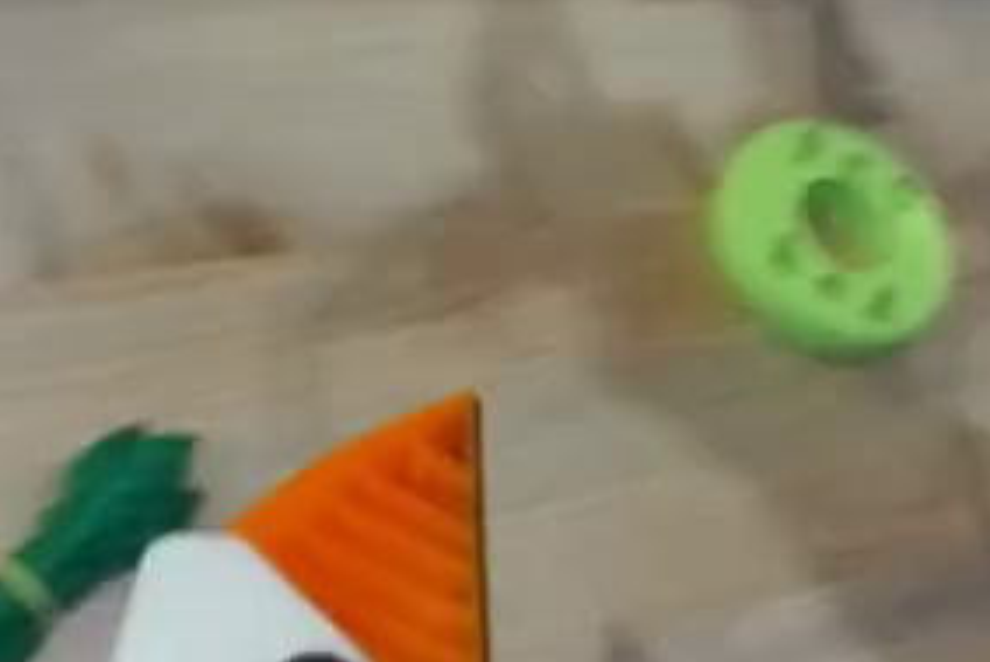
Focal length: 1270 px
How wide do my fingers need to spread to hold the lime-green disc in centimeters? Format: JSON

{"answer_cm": 8.8}

